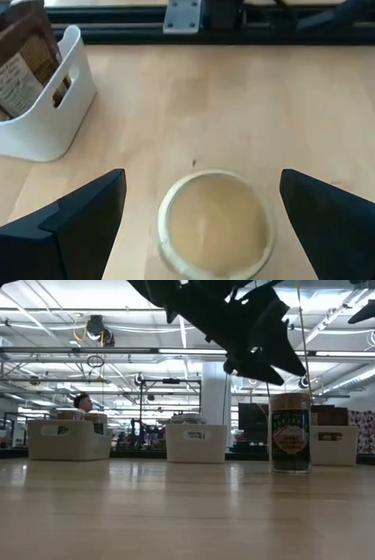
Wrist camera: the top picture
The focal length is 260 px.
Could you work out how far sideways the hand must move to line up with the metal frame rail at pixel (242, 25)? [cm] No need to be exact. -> 8 centimeters to the right.
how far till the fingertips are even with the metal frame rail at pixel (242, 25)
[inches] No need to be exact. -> 12 inches.
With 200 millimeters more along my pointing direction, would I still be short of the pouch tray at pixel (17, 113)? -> No.
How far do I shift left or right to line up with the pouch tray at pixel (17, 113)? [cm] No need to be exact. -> 15 centimeters to the left.
